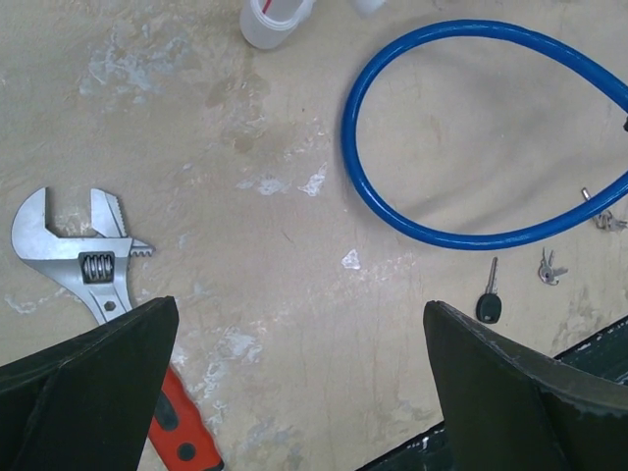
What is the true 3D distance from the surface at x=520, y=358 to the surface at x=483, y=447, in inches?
0.9 inches
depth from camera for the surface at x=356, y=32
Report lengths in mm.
336 millimetres
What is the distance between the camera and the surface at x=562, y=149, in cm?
42.0 centimetres
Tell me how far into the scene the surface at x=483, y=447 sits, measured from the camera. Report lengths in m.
0.094 metres
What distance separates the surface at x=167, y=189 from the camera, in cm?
29.6 centimetres
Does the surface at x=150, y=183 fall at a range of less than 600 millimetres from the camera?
yep
